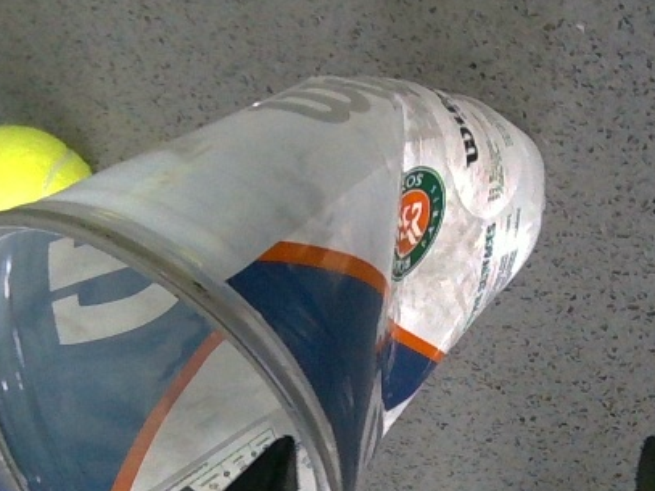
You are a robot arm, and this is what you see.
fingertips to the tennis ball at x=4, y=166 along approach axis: 0.21 metres.
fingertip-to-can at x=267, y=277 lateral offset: 0.03 metres to the left.
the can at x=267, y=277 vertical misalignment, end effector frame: 0.03 metres up.
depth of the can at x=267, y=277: 0.09 metres.
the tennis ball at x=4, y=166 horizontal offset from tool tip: 0.19 metres to the left.
